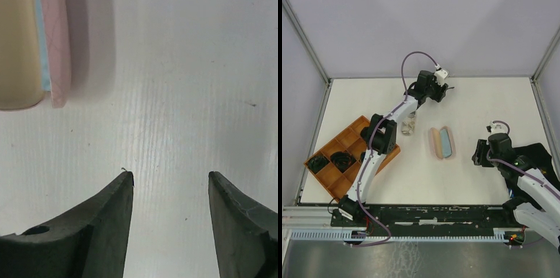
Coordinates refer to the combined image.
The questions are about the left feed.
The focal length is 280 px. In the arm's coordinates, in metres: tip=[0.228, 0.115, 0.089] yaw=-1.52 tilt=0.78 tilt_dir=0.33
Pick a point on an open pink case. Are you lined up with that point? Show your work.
Open pink case: pixel (9, 51)
Spot straight below the gripper: (198, 152)
Error right in the picture ≈ -0.157 m
Error up in the picture ≈ 0.082 m
Picture right, in the arm's axes = (cos(yaw), sin(yaw)) = (cos(-1.52), sin(-1.52)) = (0.051, -0.999)
Picture up, in the arm's axes = (-sin(yaw), cos(yaw)) = (0.999, 0.051)
Move = error right * picture right + error up * picture up = -0.157 * (0.051, -0.999) + 0.082 * (0.999, 0.051) = (0.074, 0.161) m
Goal = tip + move = (0.228, 0.115) + (0.074, 0.161) = (0.302, 0.276) m
Length of the move = sqrt(0.074^2 + 0.161^2) = 0.177 m
Lined up (within 0.02 m)? 0.177 >= 0.02, so no
